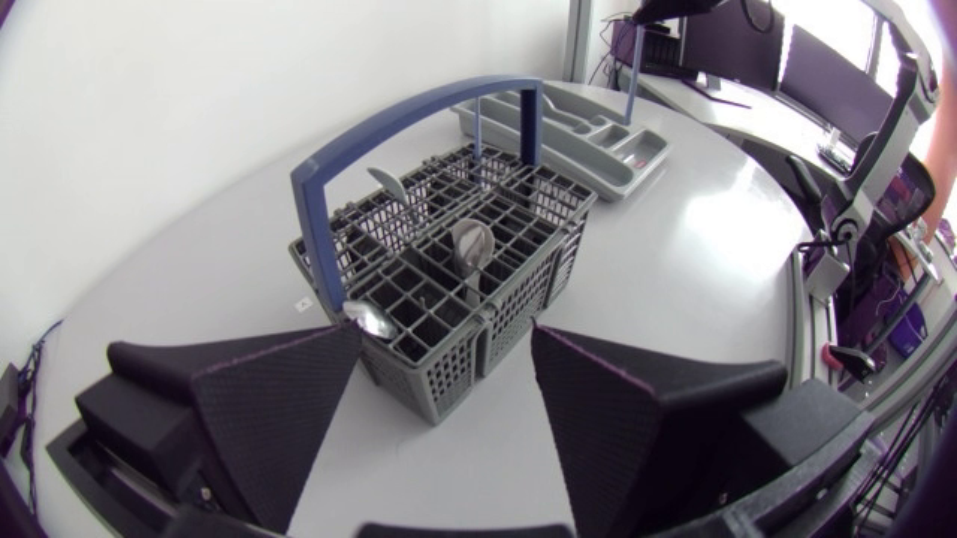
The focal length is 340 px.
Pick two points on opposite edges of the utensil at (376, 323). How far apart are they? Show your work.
Actual span ≈ 3.2 cm
Edge pixels: (347, 301), (395, 337)
Span in the image = √((395 − 347)² + (337 − 301)²) = 60 px
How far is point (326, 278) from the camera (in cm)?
17.3
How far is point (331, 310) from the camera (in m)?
0.189
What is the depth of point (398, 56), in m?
0.712
